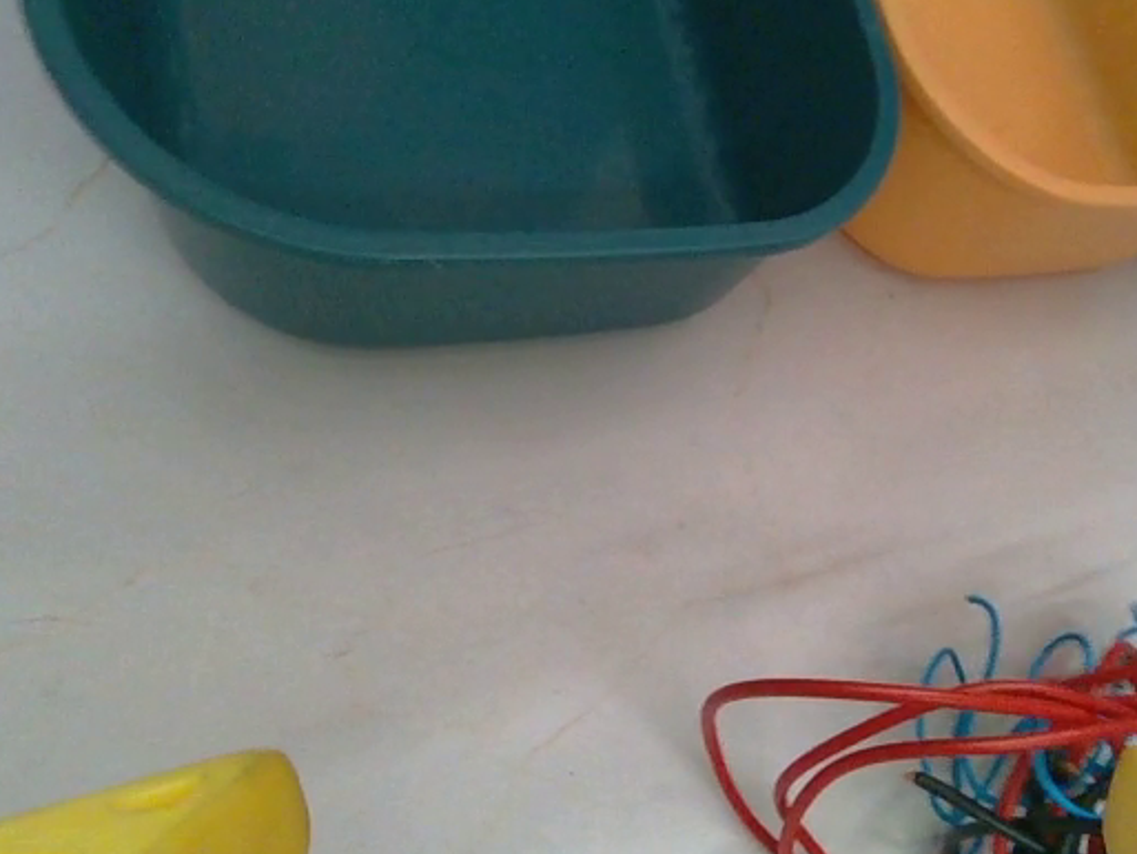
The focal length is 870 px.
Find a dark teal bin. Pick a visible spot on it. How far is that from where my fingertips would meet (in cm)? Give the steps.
Where the fingertips would meet: pixel (705, 793), depth ≈ 9.4 cm
Dark teal bin: pixel (402, 138), depth ≈ 21.6 cm
Forward = object depth − fingertip depth = 21.6 − 9.4 = 12.2 cm
Right of the fingertips ≈ -7.3 cm
Down from the fingertips ≈ -11.7 cm
Total distance = √(forward² + right² + down²) = √(12.2² + (-7.3)² + (-11.7)²) = 18.4 cm
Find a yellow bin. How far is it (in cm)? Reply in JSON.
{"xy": [1111, 92], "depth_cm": 31.7}
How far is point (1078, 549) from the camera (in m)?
0.262
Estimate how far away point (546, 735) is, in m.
0.189
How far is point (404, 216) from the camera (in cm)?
21.0
